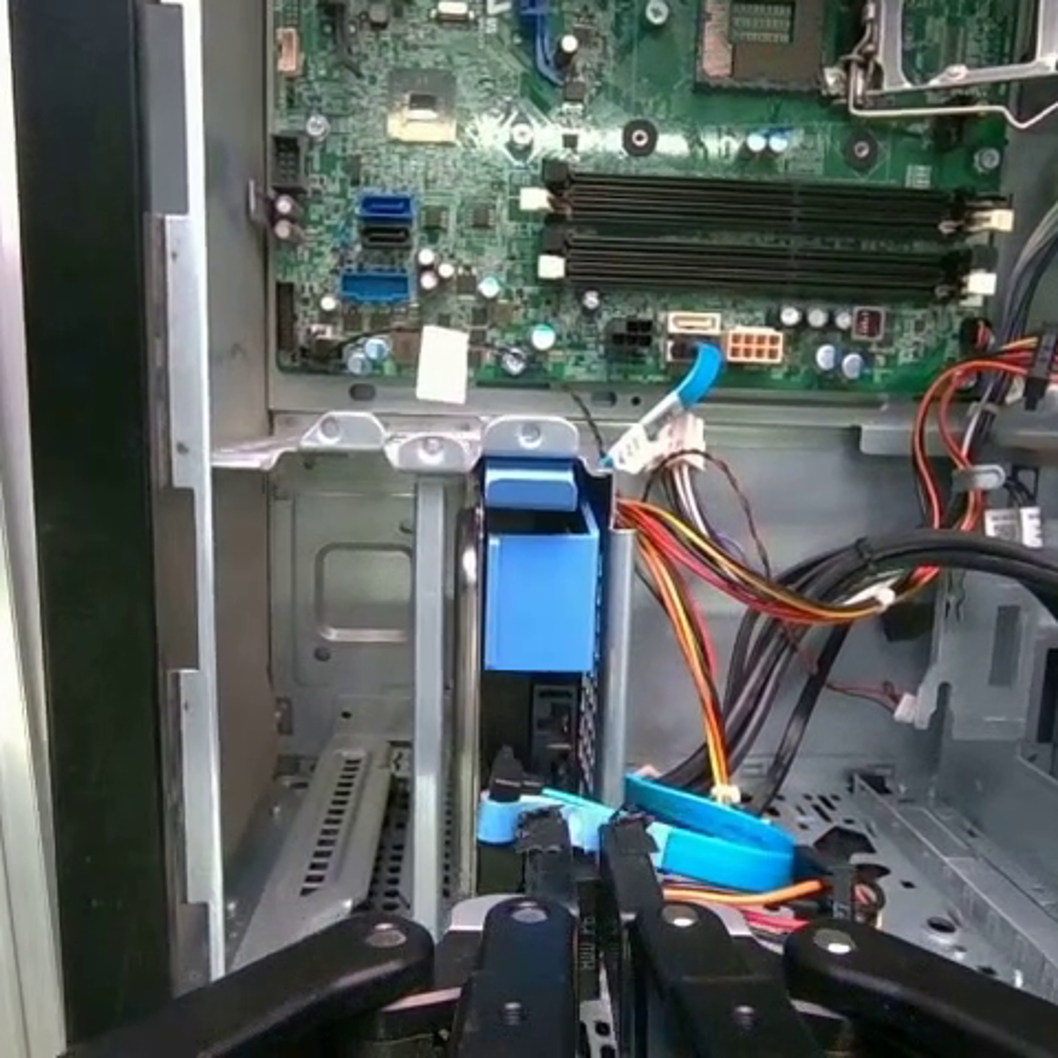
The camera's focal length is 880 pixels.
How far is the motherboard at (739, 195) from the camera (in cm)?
29.7
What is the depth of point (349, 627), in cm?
32.9
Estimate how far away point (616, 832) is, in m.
0.156
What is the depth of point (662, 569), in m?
0.274
